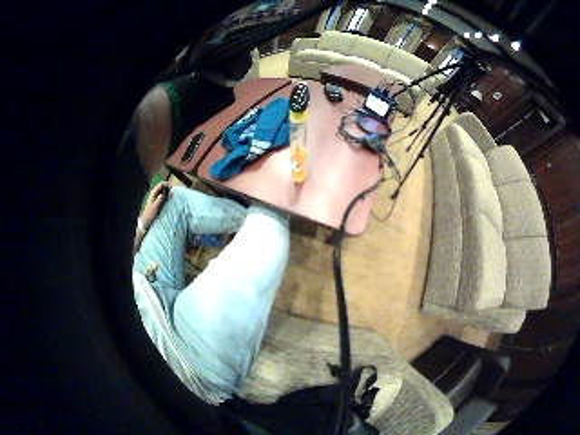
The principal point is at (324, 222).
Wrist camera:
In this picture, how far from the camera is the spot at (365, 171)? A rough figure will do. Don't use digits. four hundred twenty-two millimetres
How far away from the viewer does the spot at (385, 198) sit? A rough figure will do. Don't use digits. nine hundred thirty-seven millimetres
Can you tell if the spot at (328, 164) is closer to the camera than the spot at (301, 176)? nope
